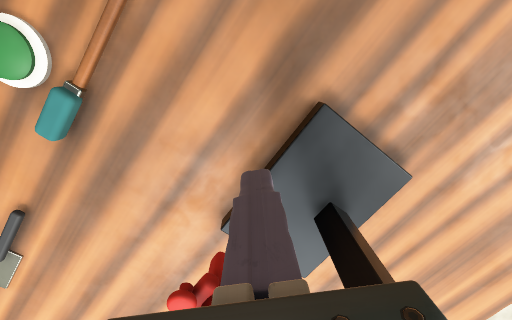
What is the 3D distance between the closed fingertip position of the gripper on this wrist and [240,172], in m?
0.049

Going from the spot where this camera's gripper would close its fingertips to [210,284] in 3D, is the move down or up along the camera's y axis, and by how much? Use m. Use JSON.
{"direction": "down", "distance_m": 0.056}

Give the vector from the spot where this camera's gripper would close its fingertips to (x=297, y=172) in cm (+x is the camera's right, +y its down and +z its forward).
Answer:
(3.6, -0.4, 2.8)

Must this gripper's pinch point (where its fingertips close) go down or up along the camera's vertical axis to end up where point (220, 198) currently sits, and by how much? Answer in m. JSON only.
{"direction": "down", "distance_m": 0.024}

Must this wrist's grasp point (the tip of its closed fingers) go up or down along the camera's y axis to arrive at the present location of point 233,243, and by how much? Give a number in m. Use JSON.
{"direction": "down", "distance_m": 0.020}

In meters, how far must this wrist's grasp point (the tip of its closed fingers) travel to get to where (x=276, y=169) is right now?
0.033

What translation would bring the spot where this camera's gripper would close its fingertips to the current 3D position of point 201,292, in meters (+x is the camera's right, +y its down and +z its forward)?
(-0.032, 0.061, -0.040)

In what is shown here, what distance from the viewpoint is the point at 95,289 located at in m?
0.262

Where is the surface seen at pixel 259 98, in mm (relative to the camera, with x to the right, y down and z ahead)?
(3, -53, 191)

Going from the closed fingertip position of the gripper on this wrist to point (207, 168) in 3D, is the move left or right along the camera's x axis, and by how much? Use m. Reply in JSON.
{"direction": "left", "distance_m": 0.047}

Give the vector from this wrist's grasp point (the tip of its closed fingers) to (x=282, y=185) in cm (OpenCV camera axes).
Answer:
(2.3, 0.8, 3.2)

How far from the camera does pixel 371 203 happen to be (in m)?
0.209

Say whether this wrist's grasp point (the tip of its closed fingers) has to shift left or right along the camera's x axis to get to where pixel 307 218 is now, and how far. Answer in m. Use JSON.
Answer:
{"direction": "right", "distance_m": 0.049}

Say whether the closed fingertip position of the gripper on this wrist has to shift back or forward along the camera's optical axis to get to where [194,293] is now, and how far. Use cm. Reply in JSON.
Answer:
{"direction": "back", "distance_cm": 3.8}

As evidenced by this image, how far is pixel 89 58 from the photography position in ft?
0.556

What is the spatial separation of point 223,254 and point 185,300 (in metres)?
0.046

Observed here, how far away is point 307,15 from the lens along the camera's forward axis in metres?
0.170

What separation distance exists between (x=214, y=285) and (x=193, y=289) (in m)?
0.014

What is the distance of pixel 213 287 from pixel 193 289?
0.014 meters

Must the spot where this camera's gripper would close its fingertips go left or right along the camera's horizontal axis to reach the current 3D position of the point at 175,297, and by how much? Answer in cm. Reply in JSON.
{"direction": "left", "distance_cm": 4.3}
